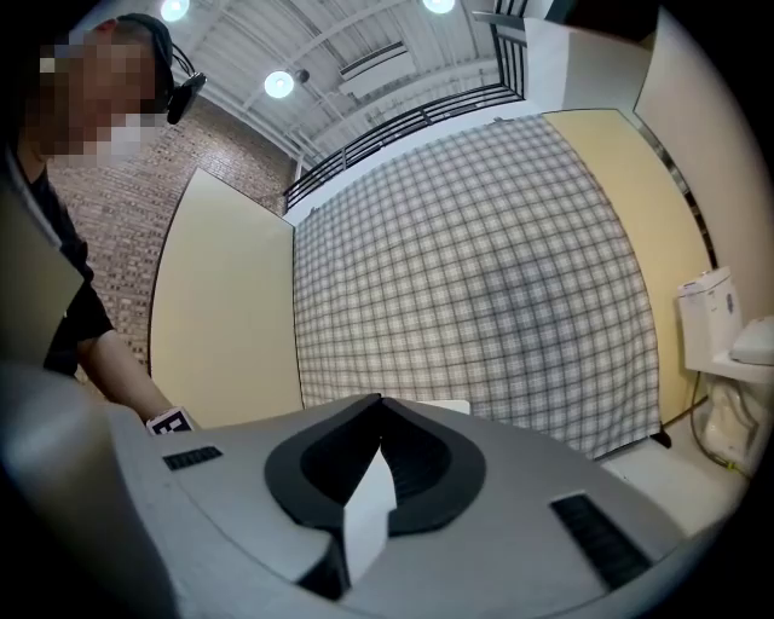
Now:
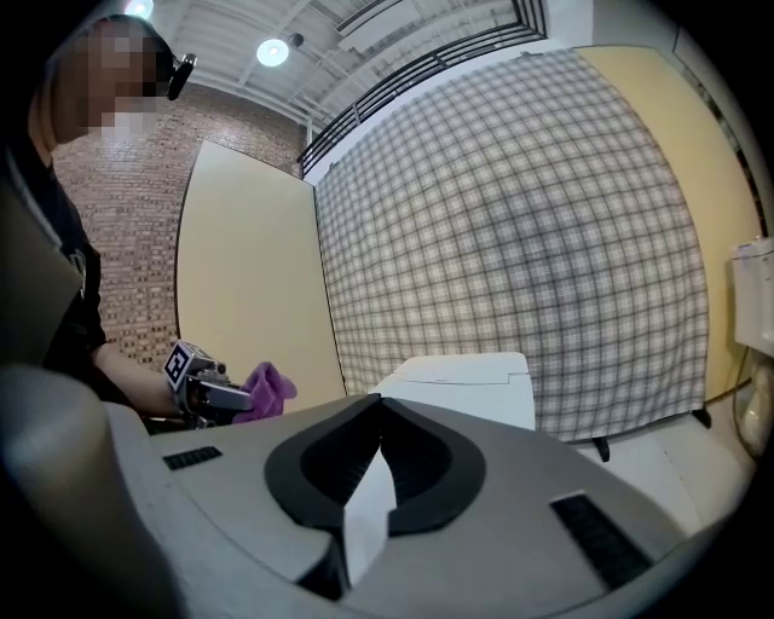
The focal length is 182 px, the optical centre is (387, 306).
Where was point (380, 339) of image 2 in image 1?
[342, 382]
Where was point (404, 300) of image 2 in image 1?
[366, 347]
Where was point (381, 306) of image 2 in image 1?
[345, 351]
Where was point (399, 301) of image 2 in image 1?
[362, 348]
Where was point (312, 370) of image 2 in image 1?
[275, 408]
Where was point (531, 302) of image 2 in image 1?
[480, 354]
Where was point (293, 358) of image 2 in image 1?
[256, 394]
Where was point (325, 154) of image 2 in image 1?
[311, 191]
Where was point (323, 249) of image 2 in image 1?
[296, 289]
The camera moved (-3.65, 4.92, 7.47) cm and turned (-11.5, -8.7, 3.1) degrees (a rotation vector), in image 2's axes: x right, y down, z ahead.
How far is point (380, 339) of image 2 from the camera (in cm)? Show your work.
Same point in image 1: (342, 382)
Lens distortion: small
Without the rotation = (342, 382) rotated by (11.5, 8.7, -3.1) degrees = (375, 342)
Shift in x = 375 − 380 = -5 px, too small to triangulate
Depth ≈ 95.1 cm
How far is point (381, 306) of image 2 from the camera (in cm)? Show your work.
Same point in image 1: (345, 351)
Lens distortion: small
Without the rotation = (345, 351) rotated by (11.5, 8.7, -3.1) degrees = (376, 314)
Shift in y = 314 − 306 = 8 px, too small to triangulate
Depth ≈ 92.5 cm
